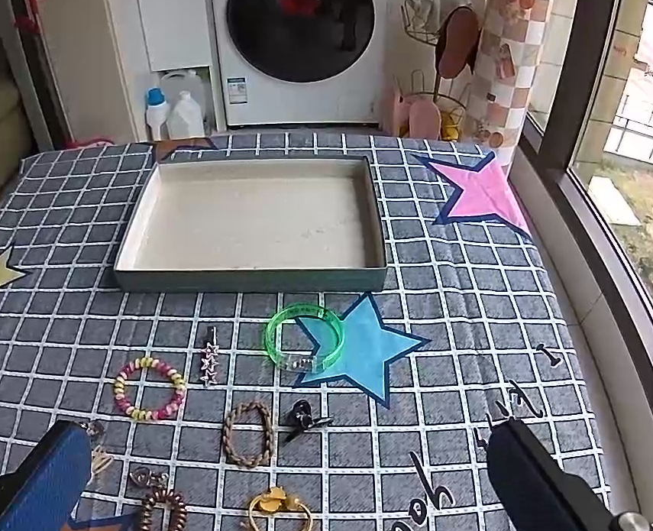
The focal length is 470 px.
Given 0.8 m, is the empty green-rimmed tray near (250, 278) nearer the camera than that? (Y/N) Y
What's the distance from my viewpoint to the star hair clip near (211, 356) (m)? 0.430 m or so.
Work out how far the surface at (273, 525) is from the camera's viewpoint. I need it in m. 0.328 m.
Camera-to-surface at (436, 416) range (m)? Estimated at 0.399 m.
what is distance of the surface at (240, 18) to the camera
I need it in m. Roughly 1.419 m.
